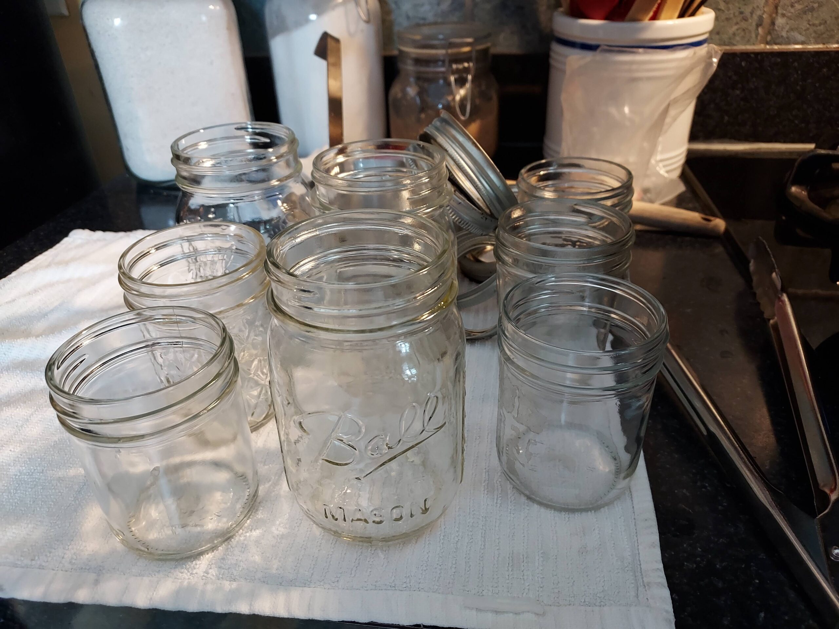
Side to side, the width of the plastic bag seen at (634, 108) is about 130 millimetres.
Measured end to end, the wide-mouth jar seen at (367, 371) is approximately 144 millimetres.
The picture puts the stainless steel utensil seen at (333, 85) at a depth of 568 millimetres.
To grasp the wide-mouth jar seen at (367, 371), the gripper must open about 83 millimetres.
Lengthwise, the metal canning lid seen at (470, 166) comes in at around 67 millimetres.
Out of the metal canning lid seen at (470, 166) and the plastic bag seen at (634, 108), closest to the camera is the metal canning lid.
